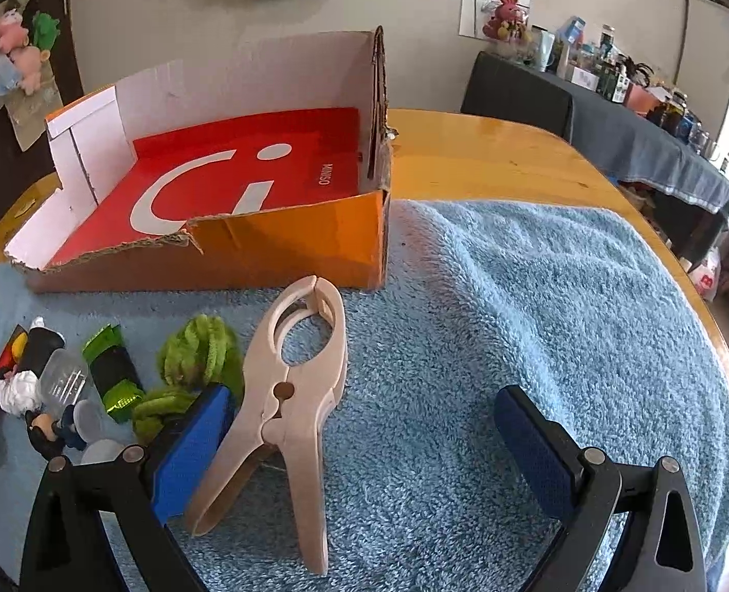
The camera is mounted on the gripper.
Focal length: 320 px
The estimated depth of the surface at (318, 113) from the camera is 265 mm.
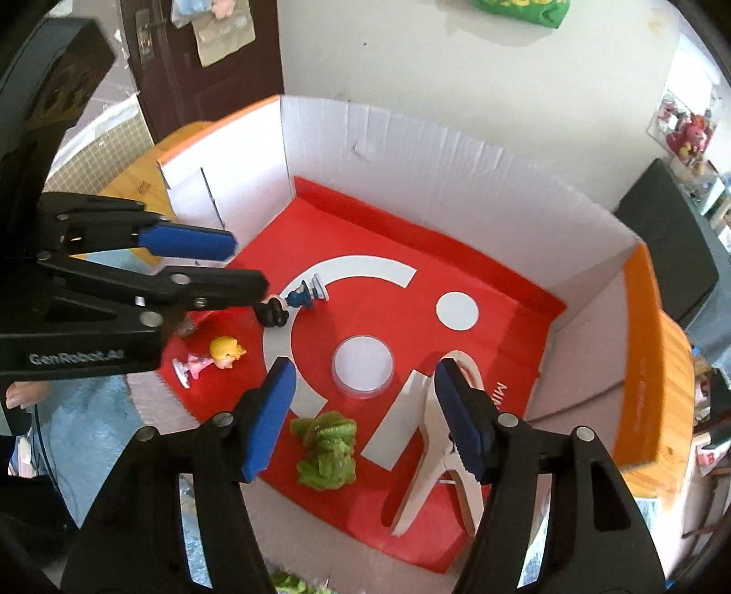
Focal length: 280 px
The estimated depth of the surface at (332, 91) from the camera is 1029 mm.
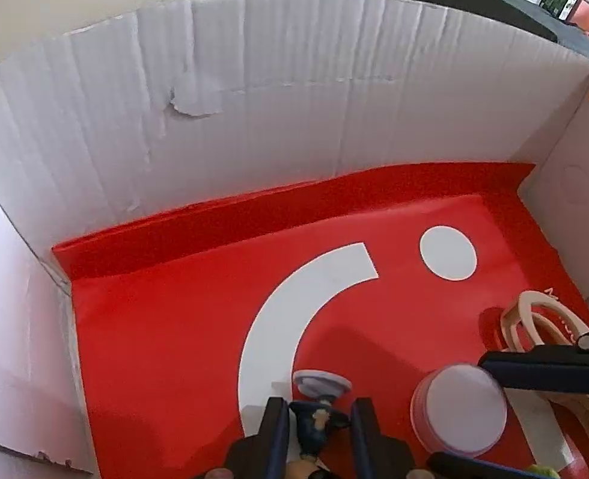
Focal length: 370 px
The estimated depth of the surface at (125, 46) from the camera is 94 mm.
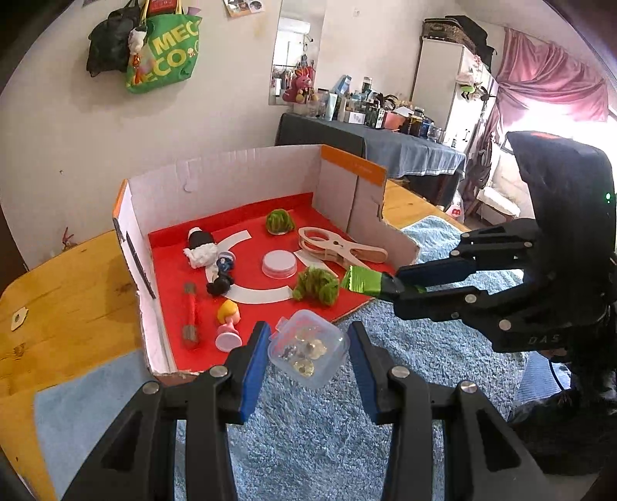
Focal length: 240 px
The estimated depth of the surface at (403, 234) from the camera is 266 mm.
